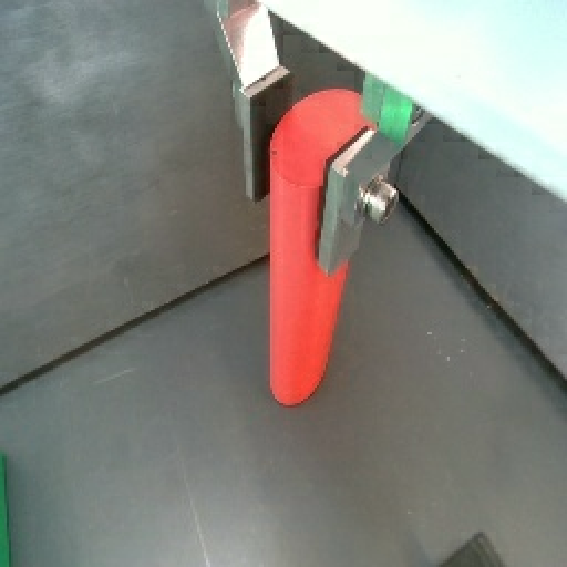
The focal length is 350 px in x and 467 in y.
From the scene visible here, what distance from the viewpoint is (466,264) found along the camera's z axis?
287mm

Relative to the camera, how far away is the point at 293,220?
0.135 m

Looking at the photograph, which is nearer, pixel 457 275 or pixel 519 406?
pixel 519 406

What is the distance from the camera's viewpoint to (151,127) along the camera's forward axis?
26.8cm

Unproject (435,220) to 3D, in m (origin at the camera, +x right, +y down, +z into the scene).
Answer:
(0.143, -0.044, 0.311)

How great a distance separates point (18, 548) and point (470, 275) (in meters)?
0.353

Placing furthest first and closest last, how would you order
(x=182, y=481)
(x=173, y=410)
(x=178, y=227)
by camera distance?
(x=178, y=227) > (x=173, y=410) > (x=182, y=481)

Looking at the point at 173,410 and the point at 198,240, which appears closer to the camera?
the point at 173,410

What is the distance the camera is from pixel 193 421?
24.1 centimetres

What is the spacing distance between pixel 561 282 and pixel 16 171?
391mm

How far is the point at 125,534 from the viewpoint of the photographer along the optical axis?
20.8 centimetres

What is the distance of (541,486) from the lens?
0.212 m

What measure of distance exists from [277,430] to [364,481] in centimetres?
6.0

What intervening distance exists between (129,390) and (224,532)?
0.105 m

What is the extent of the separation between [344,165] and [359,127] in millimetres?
37

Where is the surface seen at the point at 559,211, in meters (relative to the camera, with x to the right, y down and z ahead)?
(0.207, -0.041, 0.251)

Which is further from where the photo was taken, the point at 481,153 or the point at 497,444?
the point at 481,153

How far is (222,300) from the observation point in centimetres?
29.2

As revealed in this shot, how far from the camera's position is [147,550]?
203 millimetres

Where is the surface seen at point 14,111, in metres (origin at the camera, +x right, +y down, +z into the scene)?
(-0.183, -0.091, 0.240)

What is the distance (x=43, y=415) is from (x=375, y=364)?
9.56 inches

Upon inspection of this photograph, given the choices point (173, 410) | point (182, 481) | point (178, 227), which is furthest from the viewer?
point (178, 227)

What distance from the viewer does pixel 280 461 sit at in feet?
0.741
